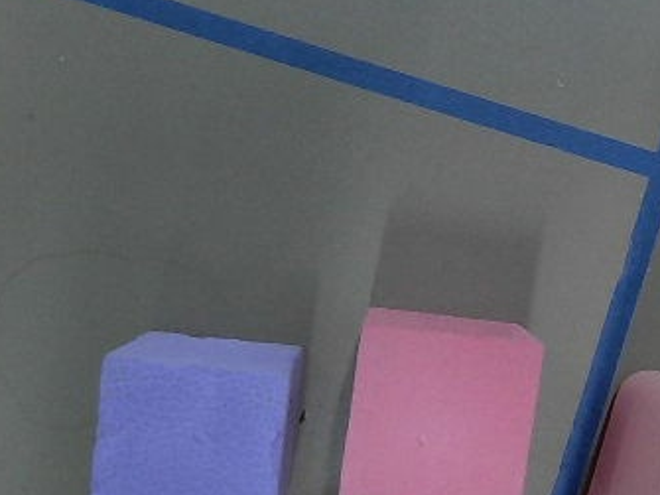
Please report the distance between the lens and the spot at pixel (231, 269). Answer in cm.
35.3

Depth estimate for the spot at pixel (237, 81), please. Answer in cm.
35.0

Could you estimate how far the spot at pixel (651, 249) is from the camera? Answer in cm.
34.4

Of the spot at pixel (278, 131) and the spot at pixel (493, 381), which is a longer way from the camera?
spot at pixel (278, 131)

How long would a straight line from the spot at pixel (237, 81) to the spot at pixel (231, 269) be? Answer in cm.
7.0

